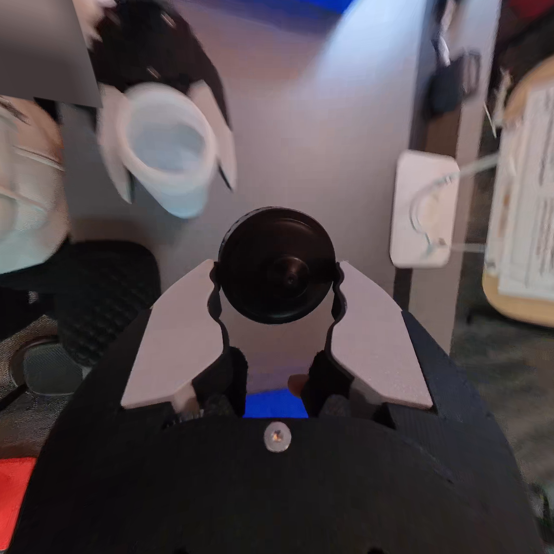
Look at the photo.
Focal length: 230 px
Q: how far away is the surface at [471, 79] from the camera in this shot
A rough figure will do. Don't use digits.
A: Forty-one centimetres.
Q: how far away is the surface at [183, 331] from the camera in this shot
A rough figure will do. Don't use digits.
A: Eight centimetres.
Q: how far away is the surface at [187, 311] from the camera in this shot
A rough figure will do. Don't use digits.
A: Nine centimetres.
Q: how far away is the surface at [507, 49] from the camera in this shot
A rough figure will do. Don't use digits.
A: One hundred twenty-seven centimetres.
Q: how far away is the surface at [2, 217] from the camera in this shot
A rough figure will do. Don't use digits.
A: Twenty-two centimetres.
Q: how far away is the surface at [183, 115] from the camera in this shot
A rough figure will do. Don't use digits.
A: Eighteen centimetres.
